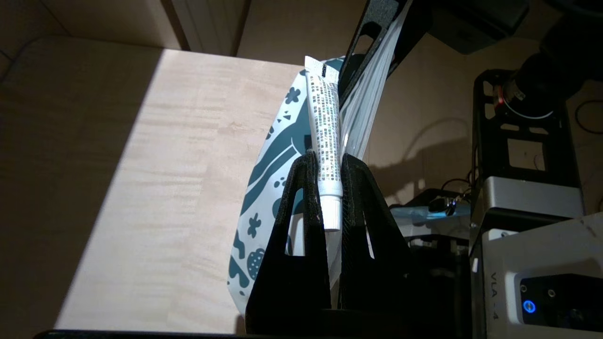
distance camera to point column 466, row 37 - 180 millimetres
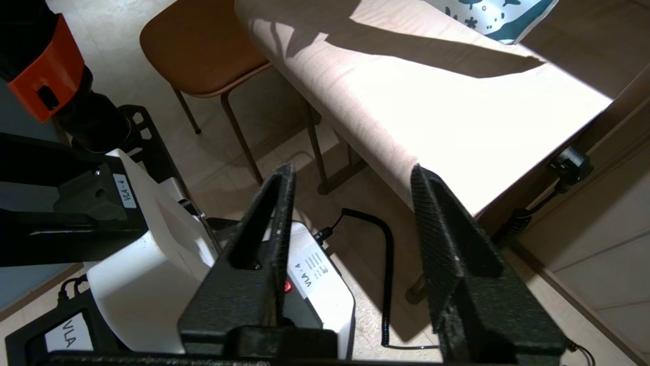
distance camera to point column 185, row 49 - 895 millimetres
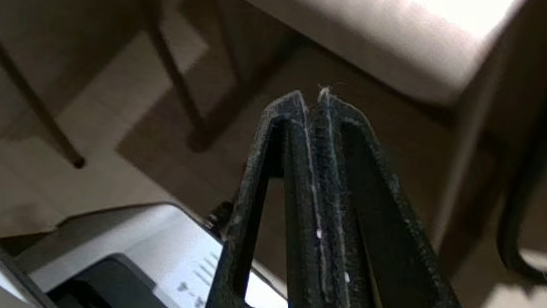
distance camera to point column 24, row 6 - 1370 millimetres
